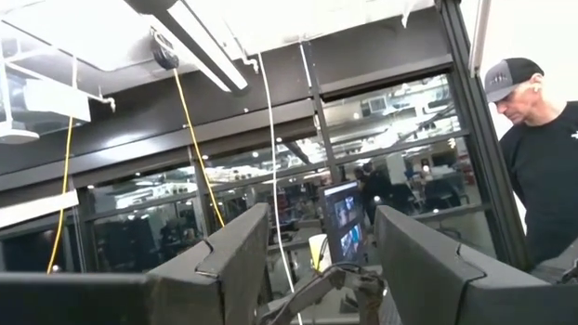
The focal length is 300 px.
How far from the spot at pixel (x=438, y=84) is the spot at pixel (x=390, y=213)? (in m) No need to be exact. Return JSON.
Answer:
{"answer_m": 4.0}
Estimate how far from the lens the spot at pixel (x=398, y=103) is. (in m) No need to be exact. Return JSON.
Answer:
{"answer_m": 3.7}
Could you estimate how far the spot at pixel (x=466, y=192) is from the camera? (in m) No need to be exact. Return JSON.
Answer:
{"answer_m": 3.5}
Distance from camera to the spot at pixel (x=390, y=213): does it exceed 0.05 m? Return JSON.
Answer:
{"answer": true}
